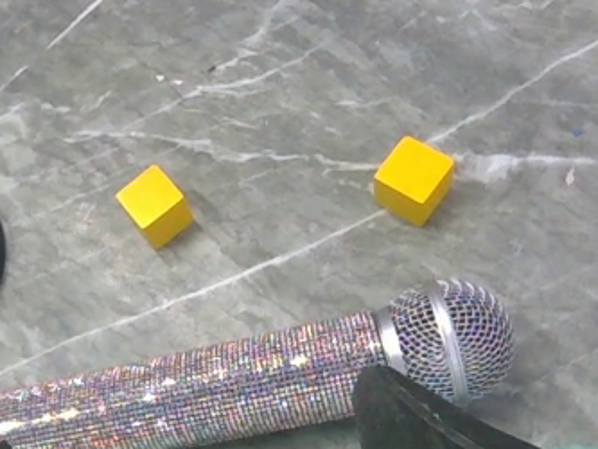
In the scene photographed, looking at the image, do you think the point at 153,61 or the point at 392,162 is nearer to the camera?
the point at 392,162

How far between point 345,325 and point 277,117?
0.133m

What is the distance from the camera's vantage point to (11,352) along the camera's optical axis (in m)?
0.361

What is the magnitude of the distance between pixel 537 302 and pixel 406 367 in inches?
3.18

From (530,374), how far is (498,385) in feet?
0.115

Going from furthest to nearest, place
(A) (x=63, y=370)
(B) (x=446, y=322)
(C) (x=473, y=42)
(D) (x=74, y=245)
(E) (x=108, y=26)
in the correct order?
(E) (x=108, y=26) → (C) (x=473, y=42) → (D) (x=74, y=245) → (A) (x=63, y=370) → (B) (x=446, y=322)

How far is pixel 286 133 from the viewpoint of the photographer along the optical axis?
0.399 metres

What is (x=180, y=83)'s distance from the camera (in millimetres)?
419

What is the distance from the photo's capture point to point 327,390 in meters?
0.305

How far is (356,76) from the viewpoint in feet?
1.344

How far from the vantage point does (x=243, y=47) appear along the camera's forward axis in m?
0.424

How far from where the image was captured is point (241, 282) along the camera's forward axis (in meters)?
0.367

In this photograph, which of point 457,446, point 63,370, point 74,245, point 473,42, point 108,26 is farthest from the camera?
point 108,26

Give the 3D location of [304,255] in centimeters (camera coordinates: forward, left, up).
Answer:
(37.0, -0.1, -1.5)

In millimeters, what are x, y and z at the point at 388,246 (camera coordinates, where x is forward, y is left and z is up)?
(369, -39, -11)

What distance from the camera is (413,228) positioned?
1.219 ft

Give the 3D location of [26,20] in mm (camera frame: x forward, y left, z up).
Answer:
(449, 161, 121)

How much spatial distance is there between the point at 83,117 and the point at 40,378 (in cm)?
14.5

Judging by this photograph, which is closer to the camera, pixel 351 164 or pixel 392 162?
pixel 392 162

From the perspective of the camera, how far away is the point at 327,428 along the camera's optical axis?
0.334 m

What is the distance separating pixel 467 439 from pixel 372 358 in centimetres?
20.0

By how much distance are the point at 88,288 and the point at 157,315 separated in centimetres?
3.9

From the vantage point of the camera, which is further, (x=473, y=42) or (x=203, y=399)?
(x=473, y=42)
